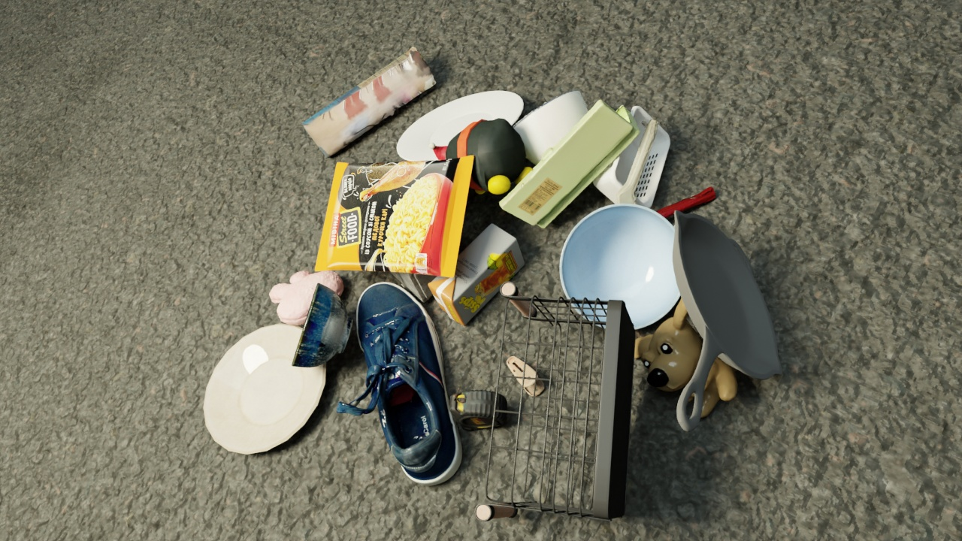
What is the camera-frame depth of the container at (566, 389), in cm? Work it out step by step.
Edges: (564, 298), (549, 512)
Physical span across the line of sight ≈ 22.5 cm
Apparent span = √((564 − 549)² + (512 − 298)²) = 215 px
Focal length ≈ 690 px
Distance from the camera = focal length × physical span / apparent span = 690 × 22.5 / 215 = 72.2 cm
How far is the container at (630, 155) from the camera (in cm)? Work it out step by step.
Edges: (655, 121), (615, 203)
Physical span across the line of sight ≈ 12.4 cm
Apparent span = √((655 − 615)² + (203 − 121)²) = 91 px
Distance from the camera = focal length × physical span / apparent span = 690 × 12.4 / 91 = 94.0 cm
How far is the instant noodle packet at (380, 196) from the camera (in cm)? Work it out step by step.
Edges: (324, 216), (464, 216)
Physical span across the line of sight ≈ 18.5 cm
Apparent span = 464 − 324 = 140 px
Distance from the camera = focal length × physical span / apparent span = 690 × 18.5 / 140 = 91.2 cm
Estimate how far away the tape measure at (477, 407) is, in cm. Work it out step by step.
Edges: (453, 408), (507, 408)
Physical span across the line of sight ≈ 6.5 cm
Apparent span = 507 − 453 = 54 px
Distance from the camera = focal length × physical span / apparent span = 690 × 6.5 / 54 = 83.1 cm
